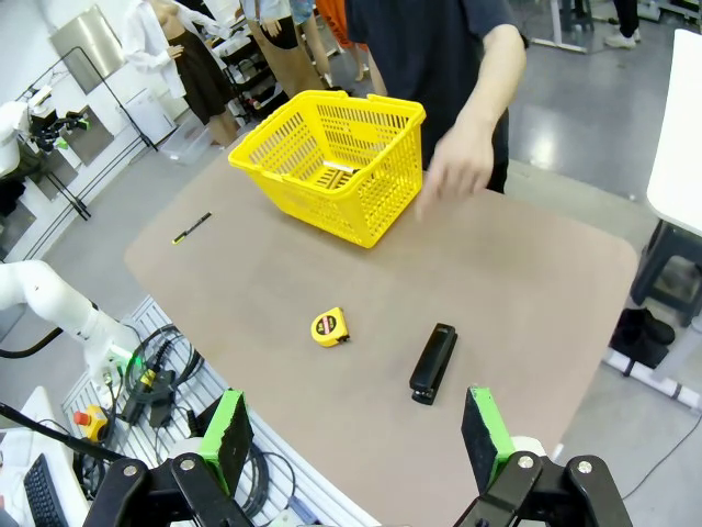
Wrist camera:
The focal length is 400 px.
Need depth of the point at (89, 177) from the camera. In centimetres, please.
347.1 cm

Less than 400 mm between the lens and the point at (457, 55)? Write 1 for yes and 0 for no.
0

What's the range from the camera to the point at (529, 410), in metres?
0.496 m

